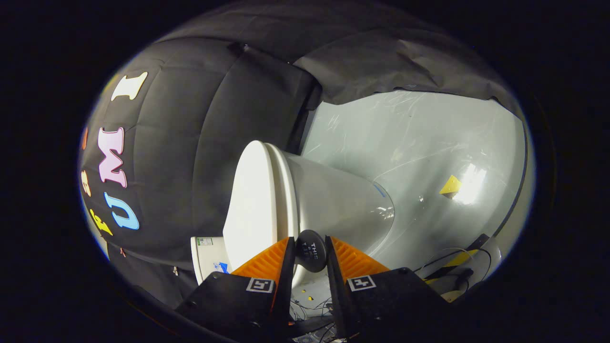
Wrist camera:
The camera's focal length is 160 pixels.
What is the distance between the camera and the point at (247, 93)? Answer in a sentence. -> The image puts the point at (247, 93) at a depth of 55.4 centimeters.
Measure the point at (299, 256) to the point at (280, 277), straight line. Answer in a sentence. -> The point at (299, 256) and the point at (280, 277) are 5.4 centimeters apart.
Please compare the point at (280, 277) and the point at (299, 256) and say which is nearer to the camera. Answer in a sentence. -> Of the point at (280, 277) and the point at (299, 256), nearest the camera position is the point at (280, 277).
